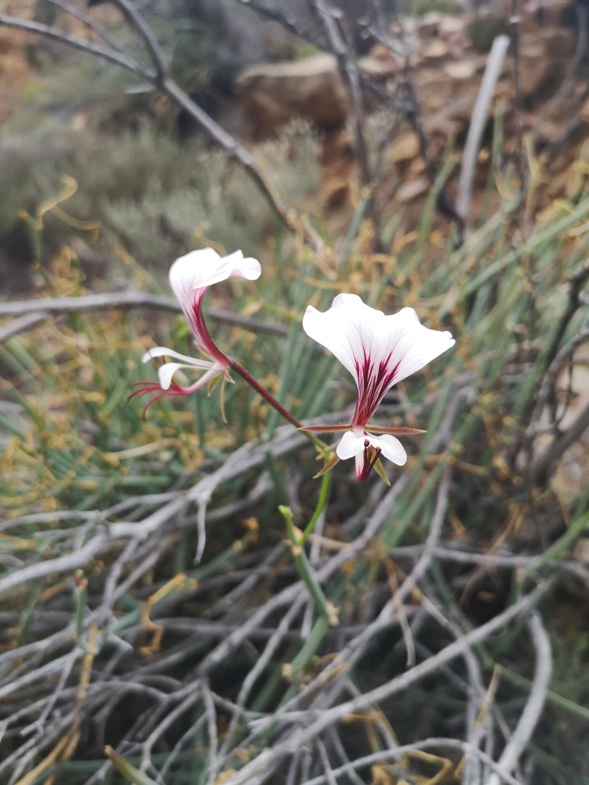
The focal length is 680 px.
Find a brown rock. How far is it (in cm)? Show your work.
Location: (293, 93)
Endpoints: (239, 96), (345, 90)
Span in the image = sqrt((345 - 239)^2 + (96 - 90)^2) = 106 px
Real span: about 21.4 cm
Distance from the camera = focal length * real span / span in the image = 680 * 21.4 / 106 = 137.3 cm
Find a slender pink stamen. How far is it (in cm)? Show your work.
Location: (154, 389)
Endpoints: (129, 396), (190, 389)
Span in the image = sqrt((190 - 129)^2 + (396 - 389)^2) = 61 px
Real span: about 1.7 cm
Distance from the camera = focal length * real span / span in the image = 680 * 1.7 / 61 = 19.0 cm
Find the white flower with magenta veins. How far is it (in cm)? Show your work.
Location: (373, 368)
Endpoints: (367, 477), (368, 305)
Span in the image = sqrt((368 - 367)^2 + (477 - 305)^2) = 172 px
Real span: about 3.8 cm
Distance from the camera = focal length * real span / span in the image = 680 * 3.8 / 172 = 15.0 cm
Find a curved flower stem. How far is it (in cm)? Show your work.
Location: (272, 400)
Endpoints: (227, 357), (324, 450)
Span in the image = sqrt((324 - 227)^2 + (450 - 357)^2) = 134 px
Real span: about 3.1 cm
Distance from the camera = focal length * real span / span in the image = 680 * 3.1 / 134 = 15.7 cm
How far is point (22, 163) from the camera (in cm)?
136.6
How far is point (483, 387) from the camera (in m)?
0.352
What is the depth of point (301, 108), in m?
1.353
